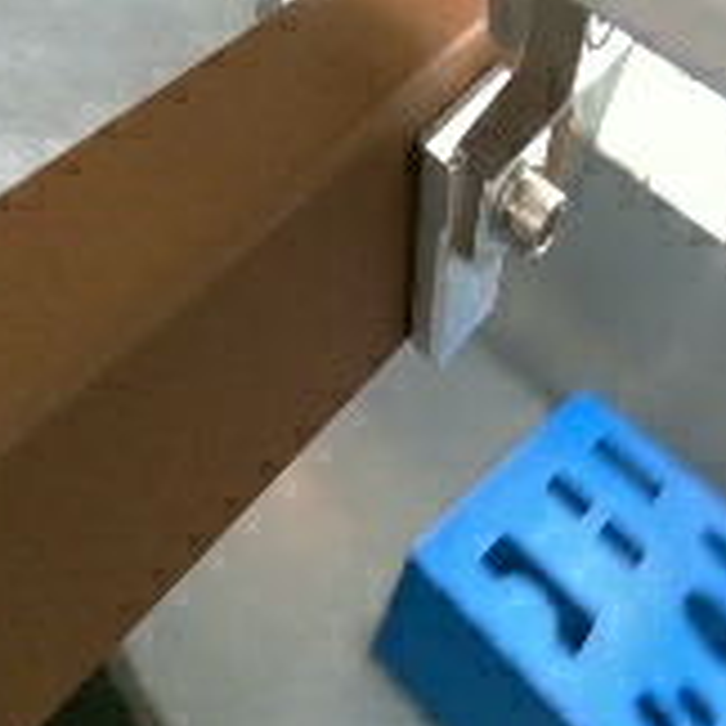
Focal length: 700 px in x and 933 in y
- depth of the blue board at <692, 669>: 31.4 cm
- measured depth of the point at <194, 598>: 30.3 cm
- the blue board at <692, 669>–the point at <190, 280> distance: 29.9 cm
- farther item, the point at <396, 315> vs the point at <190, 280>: the point at <396, 315>
